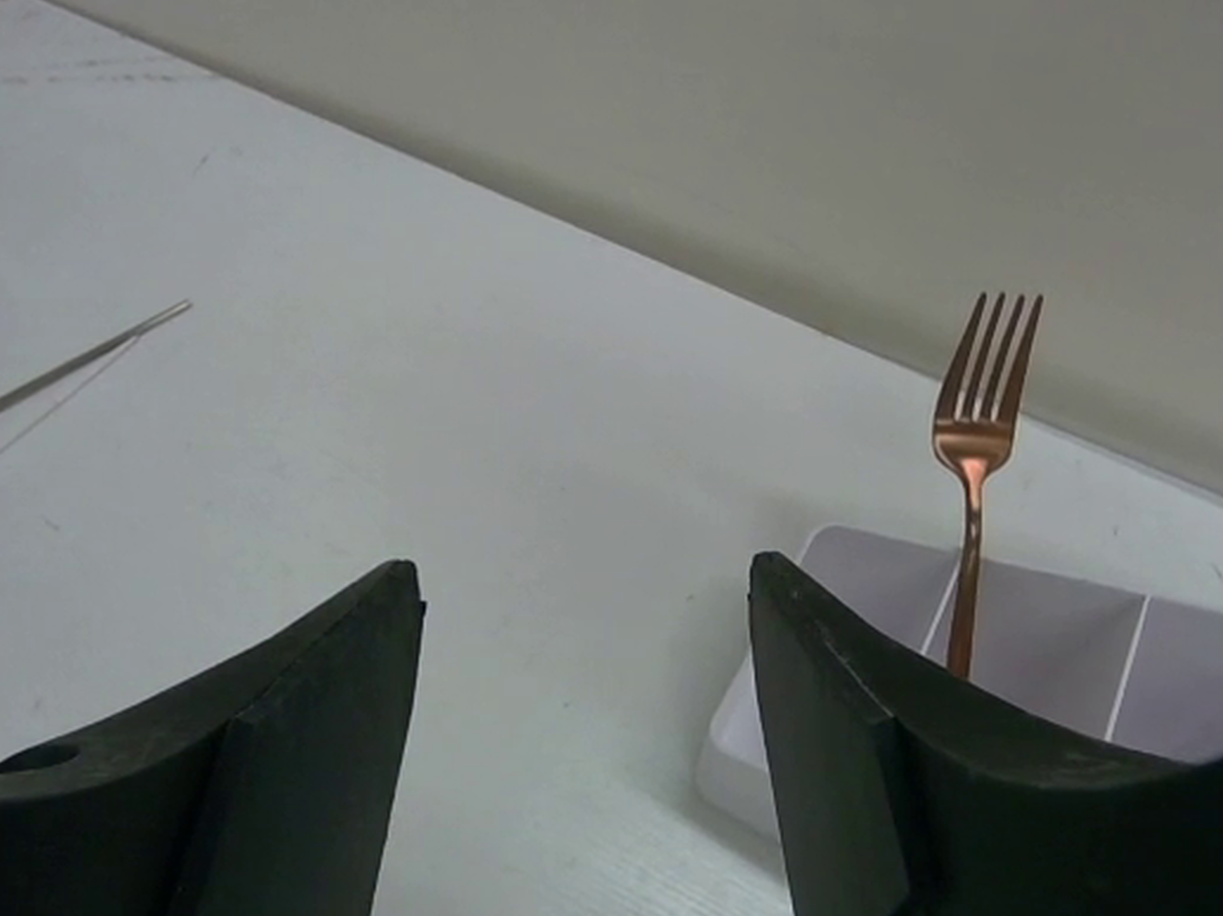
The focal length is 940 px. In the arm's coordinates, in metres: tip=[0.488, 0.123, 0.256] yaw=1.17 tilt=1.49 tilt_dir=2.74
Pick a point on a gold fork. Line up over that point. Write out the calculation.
Gold fork: at (968, 474)
Where the gripper would land: (577, 879)
Offset right in the image ≈ 0.122 m
Offset up in the image ≈ 0.096 m
Image right, in the arm's axes = (cos(yaw), sin(yaw)) = (cos(1.17), sin(1.17)) = (0.390, 0.921)
Image up, in the arm's axes = (-sin(yaw), cos(yaw)) = (-0.921, 0.390)
Move = offset right × image right + offset up × image up = 0.122 × (0.390, 0.921) + 0.096 × (-0.921, 0.390) = (-0.041, 0.150) m
Goal = tip + move = (0.488, 0.123) + (-0.041, 0.150) = (0.447, 0.273) m
Distance to move = √((-0.041)² + 0.150²) = 0.156 m
Lined up before the move (within 0.02 m)? 0.156 ≥ 0.02, so no
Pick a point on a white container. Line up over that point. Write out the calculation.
White container: at (1086, 640)
Where the gripper would land: (577, 879)
Offset right in the image ≈ 0.162 m
Offset up in the image ≈ 0.053 m
Image right, in the arm's axes = (cos(yaw), sin(yaw)) = (cos(1.17), sin(1.17)) = (0.390, 0.921)
Image up, in the arm's axes = (-sin(yaw), cos(yaw)) = (-0.921, 0.390)
Move = offset right × image right + offset up × image up = 0.162 × (0.390, 0.921) + 0.053 × (-0.921, 0.390) = (0.014, 0.170) m
Goal = tip + move = (0.488, 0.123) + (0.014, 0.170) = (0.502, 0.293) m
Distance to move = √(0.014² + 0.170²) = 0.171 m
Lined up before the move (within 0.02 m)? 0.171 ≥ 0.02, so no
